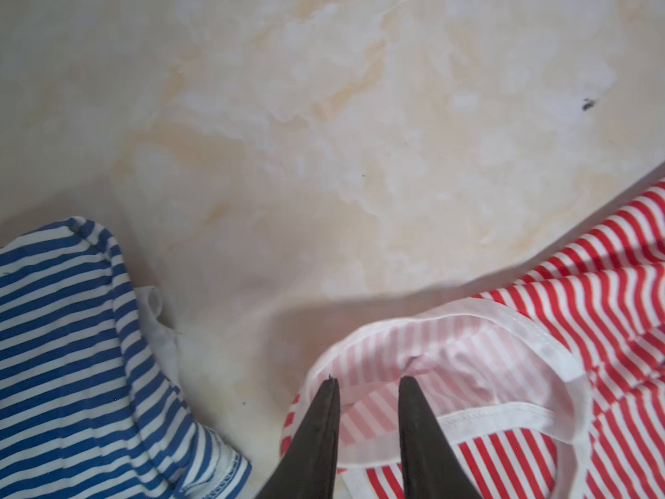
Would a 1 cm advance of the TCP along its approach vector fall short of the striped cloth at (80, 425)? Yes or no?
yes
In the wrist image, what vertical offset does the striped cloth at (80, 425) have from the end effector's pointing axis?
down 4.9 cm
What side-to-side motion aligns the claw with the striped cloth at (80, 425)?
left 13.8 cm
